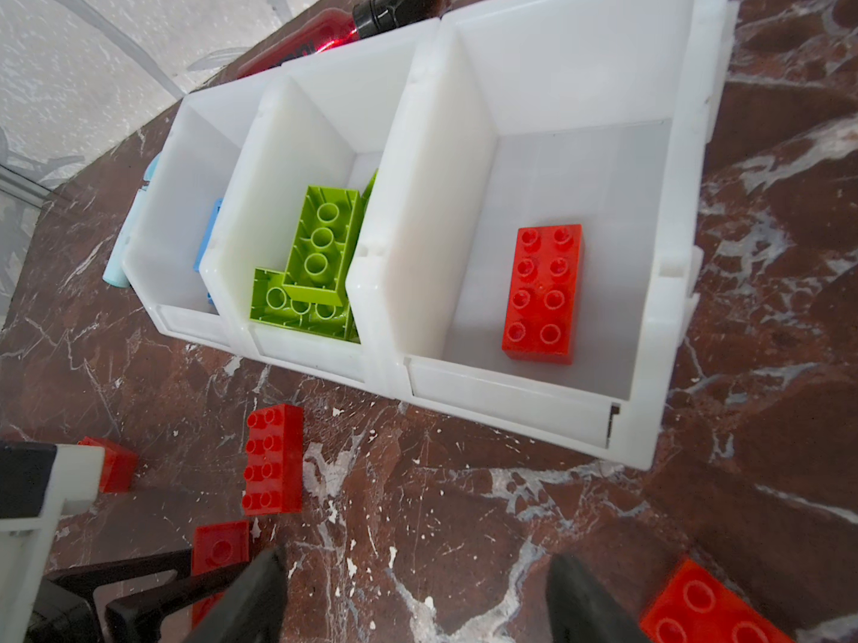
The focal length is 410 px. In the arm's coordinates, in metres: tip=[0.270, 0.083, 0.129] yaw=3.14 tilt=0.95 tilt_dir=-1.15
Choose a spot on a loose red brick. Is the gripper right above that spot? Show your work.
Loose red brick: pixel (734, 636)
Where the gripper would land: (531, 535)
Error right in the image ~ 0.070 m
Error up in the image ~ -0.026 m
Image right, in the arm's axes = (cos(yaw), sin(yaw)) = (cos(3.14), sin(3.14)) = (-1.000, 0.002)
Image up, in the arm's axes = (-sin(yaw), cos(yaw)) = (-0.002, -1.000)
Move = error right * image right + error up * image up = 0.070 * (-1.000, 0.002) + (-0.026) * (-0.002, -1.000) = (-0.070, 0.026) m
Goal = tip + move = (0.270, 0.083) + (-0.070, 0.026) = (0.200, 0.109) m
Distance to move = sqrt((-0.070)**2 + 0.026**2) = 0.075 m
Lined up (within 0.02 m)? 0.075 >= 0.02, so no
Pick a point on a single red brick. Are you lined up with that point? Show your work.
Single red brick: pixel (544, 291)
Where the gripper would land: (531, 535)
Error right in the image ~ 0.024 m
Error up in the image ~ 0.105 m
Image right, in the arm's axes = (cos(yaw), sin(yaw)) = (cos(3.14), sin(3.14)) = (-1.000, 0.002)
Image up, in the arm's axes = (-sin(yaw), cos(yaw)) = (-0.002, -1.000)
Move = error right * image right + error up * image up = 0.024 * (-1.000, 0.002) + 0.105 * (-0.002, -1.000) = (-0.024, -0.105) m
Goal = tip + move = (0.270, 0.083) + (-0.024, -0.105) = (0.246, -0.022) m
Distance to move = sqrt((-0.024)**2 + (-0.105)**2) = 0.108 m
Lined up (within 0.02 m)? 0.108 >= 0.02, so no
